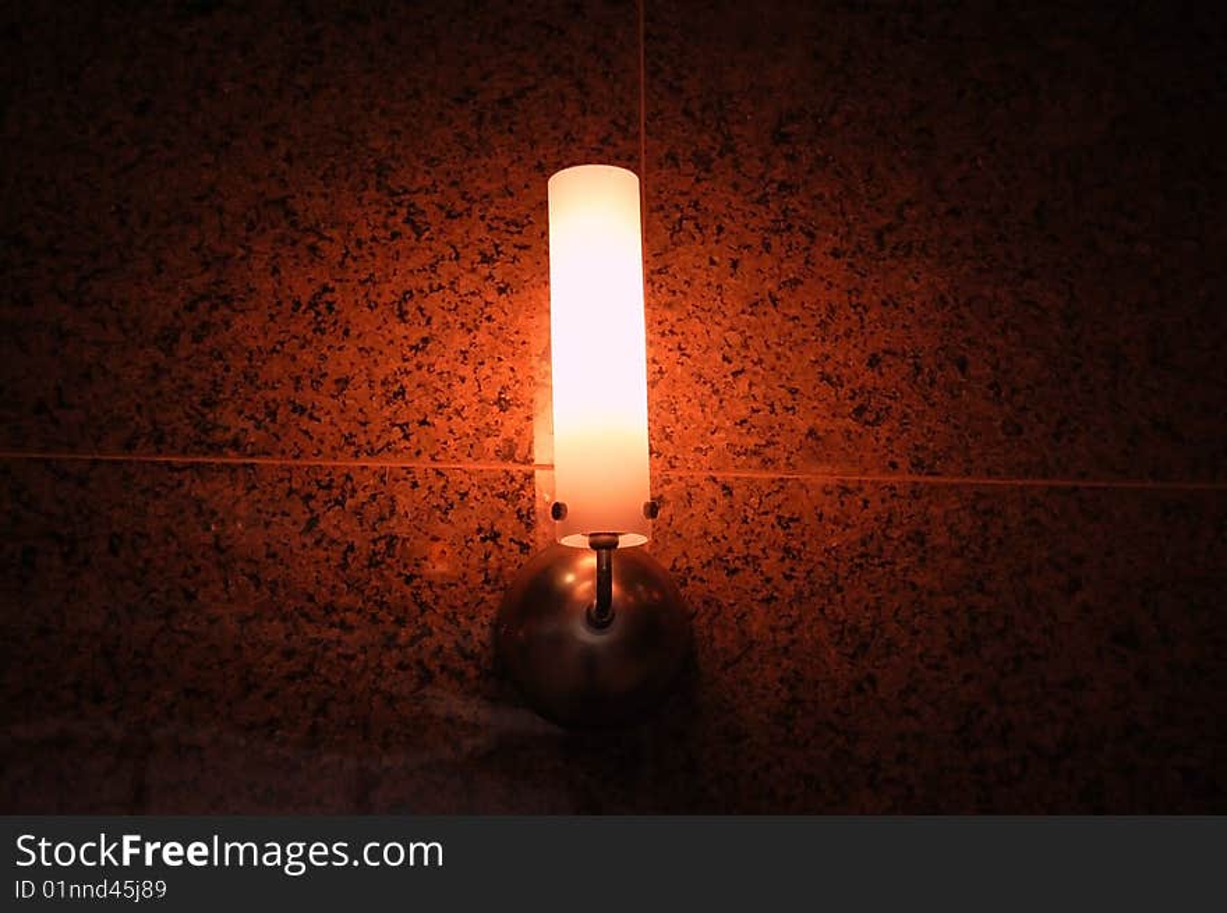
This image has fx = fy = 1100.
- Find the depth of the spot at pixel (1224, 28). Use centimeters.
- 84.6 cm
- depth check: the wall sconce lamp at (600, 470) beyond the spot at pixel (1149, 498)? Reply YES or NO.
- NO
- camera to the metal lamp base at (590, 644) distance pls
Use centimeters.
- 69.8 cm
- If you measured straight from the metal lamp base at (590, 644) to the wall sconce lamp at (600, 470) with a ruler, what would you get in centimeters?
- 12.2 cm
